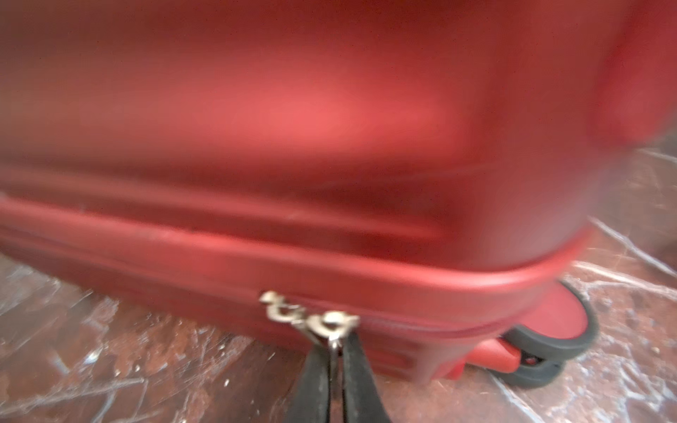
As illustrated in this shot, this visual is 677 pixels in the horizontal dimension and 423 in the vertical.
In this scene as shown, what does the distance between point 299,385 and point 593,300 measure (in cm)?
23.7

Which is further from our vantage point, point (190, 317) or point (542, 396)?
point (190, 317)

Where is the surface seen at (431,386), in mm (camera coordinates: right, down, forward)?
(62, 108, 155)

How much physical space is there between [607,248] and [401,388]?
8.62 inches

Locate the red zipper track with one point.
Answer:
(420, 330)

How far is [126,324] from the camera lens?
212mm

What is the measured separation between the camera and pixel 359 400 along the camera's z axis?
61 millimetres

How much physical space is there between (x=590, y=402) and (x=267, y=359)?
0.21m

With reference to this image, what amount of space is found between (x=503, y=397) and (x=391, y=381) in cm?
6.8

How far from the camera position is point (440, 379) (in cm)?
15.6

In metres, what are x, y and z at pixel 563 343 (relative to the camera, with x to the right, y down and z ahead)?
(0.116, 0.064, 0.121)

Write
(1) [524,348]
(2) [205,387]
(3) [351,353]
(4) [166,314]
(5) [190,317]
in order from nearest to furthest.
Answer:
(3) [351,353], (1) [524,348], (2) [205,387], (5) [190,317], (4) [166,314]

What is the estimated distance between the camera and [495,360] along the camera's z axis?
134mm

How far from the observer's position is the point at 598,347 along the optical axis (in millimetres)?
161

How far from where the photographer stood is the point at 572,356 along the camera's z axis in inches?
4.78

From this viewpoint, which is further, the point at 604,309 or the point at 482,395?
the point at 604,309

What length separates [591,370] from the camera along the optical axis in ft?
0.50

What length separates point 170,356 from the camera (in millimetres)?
188
